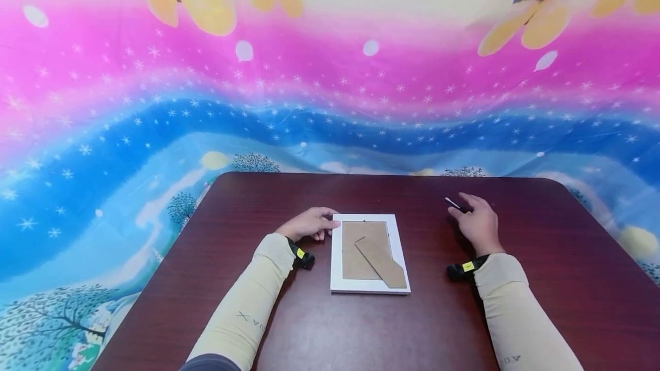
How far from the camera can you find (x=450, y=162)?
0.683 m

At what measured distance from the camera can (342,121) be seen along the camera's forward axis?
0.572m

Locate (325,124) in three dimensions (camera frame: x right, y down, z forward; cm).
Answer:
(-0.2, -16.8, 60.2)

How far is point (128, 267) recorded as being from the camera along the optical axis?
16.89 inches

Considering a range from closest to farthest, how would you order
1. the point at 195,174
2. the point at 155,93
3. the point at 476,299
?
1. the point at 476,299
2. the point at 155,93
3. the point at 195,174

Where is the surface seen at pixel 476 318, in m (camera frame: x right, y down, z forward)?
(0.265, 0.262, 0.428)

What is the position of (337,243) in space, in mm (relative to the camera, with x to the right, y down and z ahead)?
(25, 140, 530)

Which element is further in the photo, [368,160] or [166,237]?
[368,160]

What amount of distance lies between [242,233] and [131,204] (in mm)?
222

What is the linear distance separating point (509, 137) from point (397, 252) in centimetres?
43.8

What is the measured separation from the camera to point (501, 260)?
41.9 cm

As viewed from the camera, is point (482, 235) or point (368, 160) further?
point (368, 160)

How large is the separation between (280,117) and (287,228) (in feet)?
0.971

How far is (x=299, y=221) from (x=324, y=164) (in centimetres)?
25.0

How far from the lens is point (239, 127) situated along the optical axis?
61.6 centimetres

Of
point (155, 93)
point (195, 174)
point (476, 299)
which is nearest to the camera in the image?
point (476, 299)

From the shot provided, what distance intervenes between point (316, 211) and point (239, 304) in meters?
0.250

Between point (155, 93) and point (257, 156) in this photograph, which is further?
point (257, 156)

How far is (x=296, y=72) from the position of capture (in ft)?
1.720

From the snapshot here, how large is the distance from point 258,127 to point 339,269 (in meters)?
0.408

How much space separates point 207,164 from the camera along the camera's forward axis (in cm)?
69.7

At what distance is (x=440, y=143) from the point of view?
60.9 cm

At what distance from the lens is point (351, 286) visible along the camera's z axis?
460 mm
